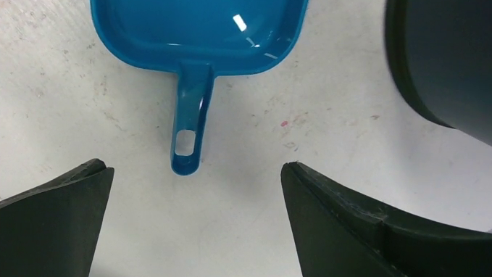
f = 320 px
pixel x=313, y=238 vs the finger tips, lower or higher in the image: lower
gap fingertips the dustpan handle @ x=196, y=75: 6.5 cm
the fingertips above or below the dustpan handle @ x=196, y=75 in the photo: below
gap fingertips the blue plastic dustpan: 9.3 cm
